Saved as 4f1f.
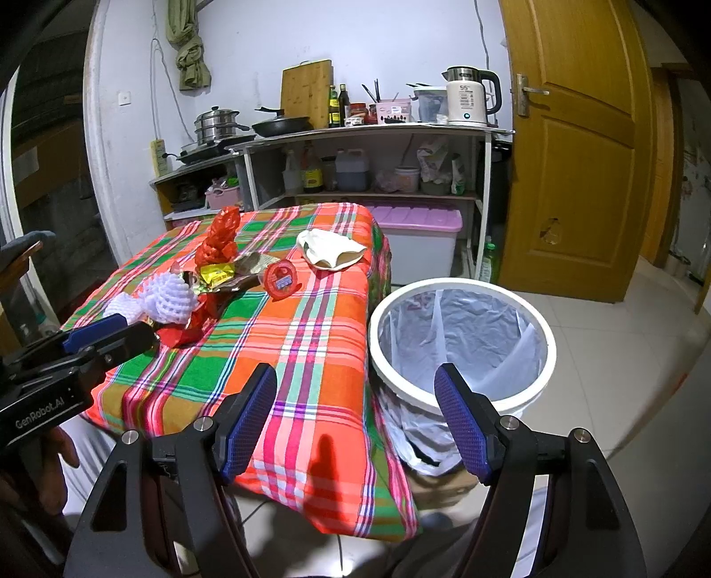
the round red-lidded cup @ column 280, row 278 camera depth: 32 centimeters.
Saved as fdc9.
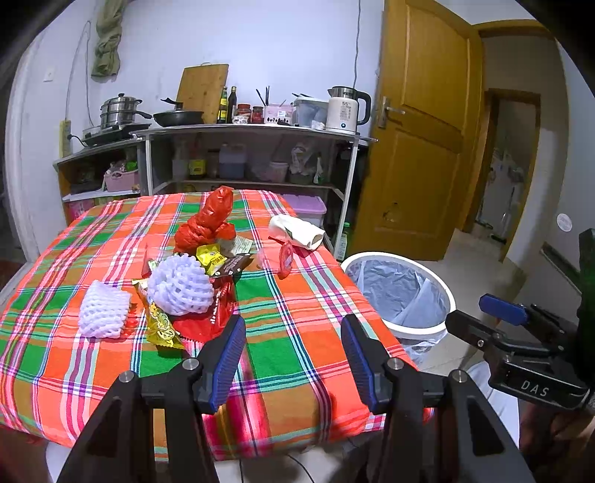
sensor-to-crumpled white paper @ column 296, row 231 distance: 37 centimeters.
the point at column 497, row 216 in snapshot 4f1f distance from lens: 108 centimeters.
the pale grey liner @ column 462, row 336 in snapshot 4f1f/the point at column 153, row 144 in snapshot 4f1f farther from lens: The point at column 153, row 144 in snapshot 4f1f.
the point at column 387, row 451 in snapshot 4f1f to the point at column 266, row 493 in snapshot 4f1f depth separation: 6 centimeters.
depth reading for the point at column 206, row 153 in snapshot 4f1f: 107 centimeters.
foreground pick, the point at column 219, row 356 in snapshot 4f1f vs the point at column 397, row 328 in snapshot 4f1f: The point at column 219, row 356 in snapshot 4f1f.
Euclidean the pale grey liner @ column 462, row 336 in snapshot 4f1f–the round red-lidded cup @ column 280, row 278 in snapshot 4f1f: 32 centimeters.
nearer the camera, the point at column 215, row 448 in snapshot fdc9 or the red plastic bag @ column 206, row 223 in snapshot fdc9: The point at column 215, row 448 in snapshot fdc9.
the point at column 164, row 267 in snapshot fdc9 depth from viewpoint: 19 centimeters.
